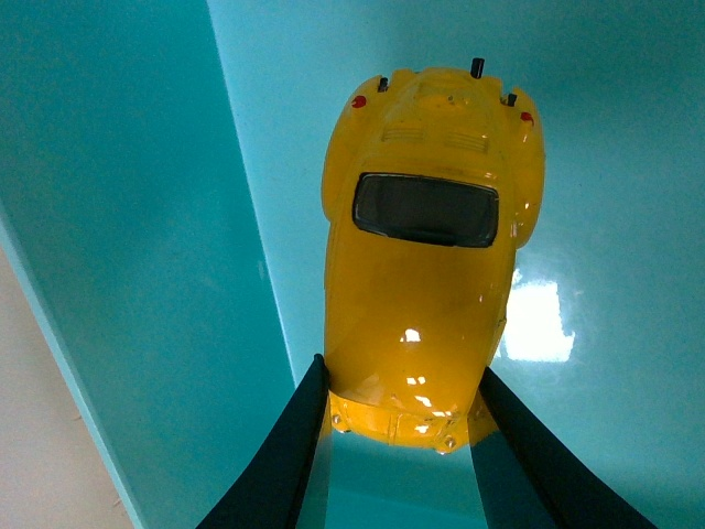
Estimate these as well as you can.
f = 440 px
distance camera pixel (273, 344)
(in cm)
22.7 cm

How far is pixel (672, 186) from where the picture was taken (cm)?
15.4 cm

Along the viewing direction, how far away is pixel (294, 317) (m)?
0.228 m

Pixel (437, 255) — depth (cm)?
8.0 cm

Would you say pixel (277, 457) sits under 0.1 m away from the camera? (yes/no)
yes

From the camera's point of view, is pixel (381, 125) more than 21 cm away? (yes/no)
no

